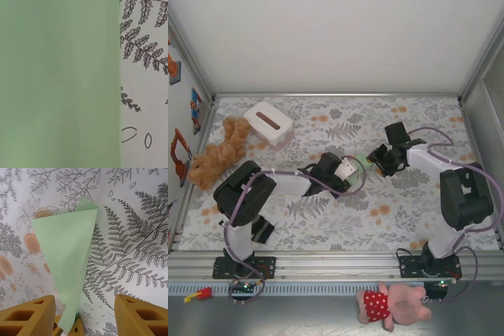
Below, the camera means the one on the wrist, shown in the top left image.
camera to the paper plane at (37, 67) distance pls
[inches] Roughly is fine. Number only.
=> 4
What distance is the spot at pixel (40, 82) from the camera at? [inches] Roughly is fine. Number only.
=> 4
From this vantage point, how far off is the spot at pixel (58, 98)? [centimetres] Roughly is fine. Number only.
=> 10
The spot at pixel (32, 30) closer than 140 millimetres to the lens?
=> Yep.
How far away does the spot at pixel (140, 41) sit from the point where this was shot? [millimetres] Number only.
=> 116
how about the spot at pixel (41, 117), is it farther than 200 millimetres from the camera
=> Nope.
